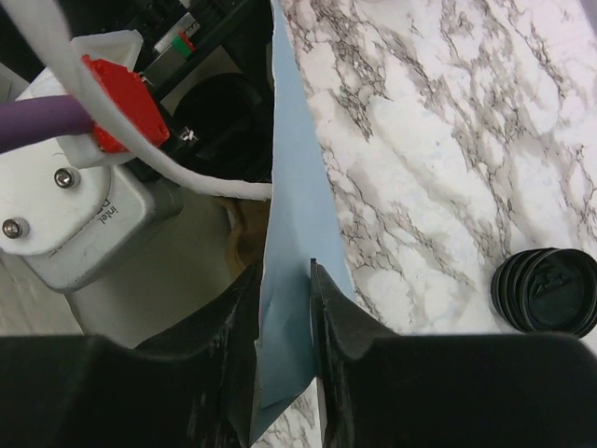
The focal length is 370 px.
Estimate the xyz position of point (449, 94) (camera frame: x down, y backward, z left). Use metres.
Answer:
(-0.154, -0.426, -0.174)

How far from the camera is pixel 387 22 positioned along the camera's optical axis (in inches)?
16.91

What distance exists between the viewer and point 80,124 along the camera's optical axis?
0.078m

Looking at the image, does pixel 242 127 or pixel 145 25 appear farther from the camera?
pixel 242 127

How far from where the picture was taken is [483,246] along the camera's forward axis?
16.08 inches

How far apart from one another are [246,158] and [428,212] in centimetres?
24.0

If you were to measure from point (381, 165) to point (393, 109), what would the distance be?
68mm

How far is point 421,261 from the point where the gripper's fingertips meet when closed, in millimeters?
286

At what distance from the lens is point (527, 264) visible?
0.358 meters

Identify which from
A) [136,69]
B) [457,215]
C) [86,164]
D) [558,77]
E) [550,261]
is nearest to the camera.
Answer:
[86,164]

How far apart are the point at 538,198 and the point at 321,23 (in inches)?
12.74

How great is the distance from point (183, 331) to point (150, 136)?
0.165 ft

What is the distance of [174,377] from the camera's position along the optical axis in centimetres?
4.7

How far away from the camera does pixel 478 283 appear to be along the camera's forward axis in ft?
1.322

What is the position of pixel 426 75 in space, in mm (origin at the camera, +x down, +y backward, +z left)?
(-177, -426, -147)

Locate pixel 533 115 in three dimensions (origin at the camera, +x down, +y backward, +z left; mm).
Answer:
(-132, -434, -278)

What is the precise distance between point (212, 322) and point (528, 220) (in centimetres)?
43.5

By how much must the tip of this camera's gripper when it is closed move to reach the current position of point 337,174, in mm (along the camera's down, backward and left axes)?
(-76, -253, -46)

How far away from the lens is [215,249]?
1.147 ft

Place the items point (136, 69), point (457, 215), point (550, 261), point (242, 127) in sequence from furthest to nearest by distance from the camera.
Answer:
point (457, 215) > point (550, 261) > point (242, 127) > point (136, 69)

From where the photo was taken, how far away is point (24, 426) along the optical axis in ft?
0.097

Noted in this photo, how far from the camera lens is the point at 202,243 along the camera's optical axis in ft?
1.143

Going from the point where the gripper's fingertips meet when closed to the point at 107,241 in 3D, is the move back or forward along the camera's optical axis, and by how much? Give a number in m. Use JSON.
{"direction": "back", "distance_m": 0.054}

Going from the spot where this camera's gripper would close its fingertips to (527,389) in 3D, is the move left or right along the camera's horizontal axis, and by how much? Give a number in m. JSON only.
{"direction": "right", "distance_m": 0.025}

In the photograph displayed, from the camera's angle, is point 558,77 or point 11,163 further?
point 558,77

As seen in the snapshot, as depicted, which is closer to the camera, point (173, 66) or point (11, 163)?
point (11, 163)

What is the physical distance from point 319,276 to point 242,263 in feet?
0.649
